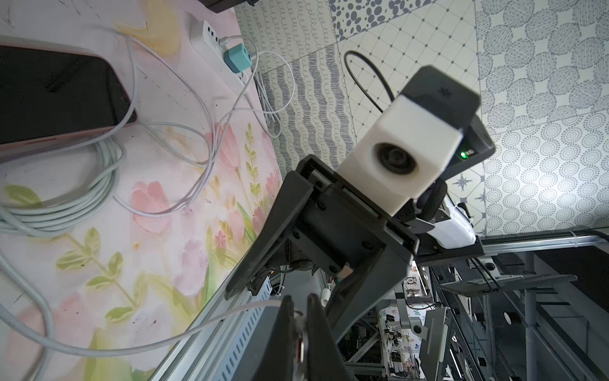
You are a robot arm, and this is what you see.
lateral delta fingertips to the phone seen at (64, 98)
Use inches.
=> left 8.7 in
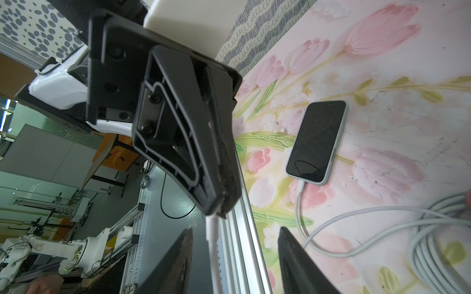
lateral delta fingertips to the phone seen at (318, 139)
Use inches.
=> right 5.9 in
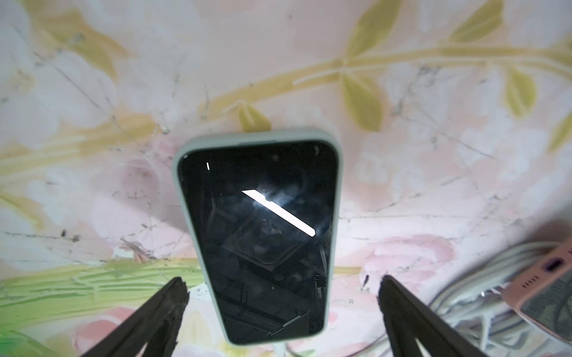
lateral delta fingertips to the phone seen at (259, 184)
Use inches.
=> left 0.4 in
